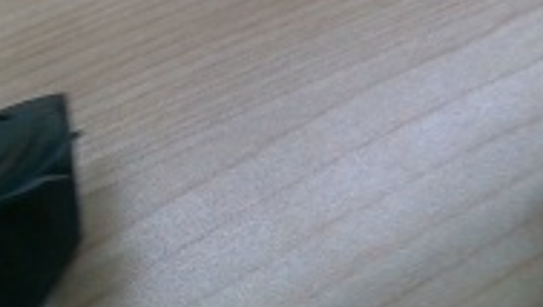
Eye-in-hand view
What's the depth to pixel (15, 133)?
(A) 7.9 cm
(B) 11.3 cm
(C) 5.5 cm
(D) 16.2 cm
(A)
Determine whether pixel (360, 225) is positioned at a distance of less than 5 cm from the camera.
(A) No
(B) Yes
(A)
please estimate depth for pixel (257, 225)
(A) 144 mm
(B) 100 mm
(B)
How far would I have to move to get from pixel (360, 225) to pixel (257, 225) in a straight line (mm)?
16 mm
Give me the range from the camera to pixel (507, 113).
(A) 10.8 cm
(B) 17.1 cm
(A)
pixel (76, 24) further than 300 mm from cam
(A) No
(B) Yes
(A)
